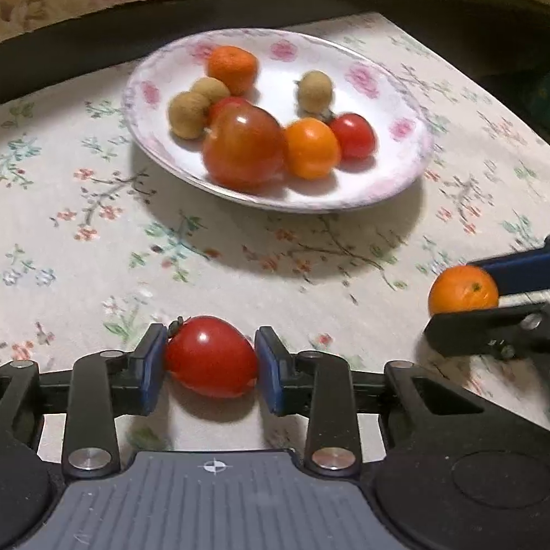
Operator: Scanning sideways across the image, starting from which edge, right or left, would the white floral plate at pixel (367, 89) turn up sooner?
Robot: Right
Operator: Viewing this photo on a small screen that starts at the top and scrolls down, which of the small tan fruit at pixel (188, 107) or the red tomato at pixel (210, 357) comes into view last?
Robot: The red tomato
Operator: When adding a border on one side to centre the white floral plate at pixel (367, 89), which side is left without a border, left or right?
Robot: Left
Operator: Is the pixel column number of the small tan fruit at pixel (188, 107) lower than that of the image's centre column?
Robot: Yes
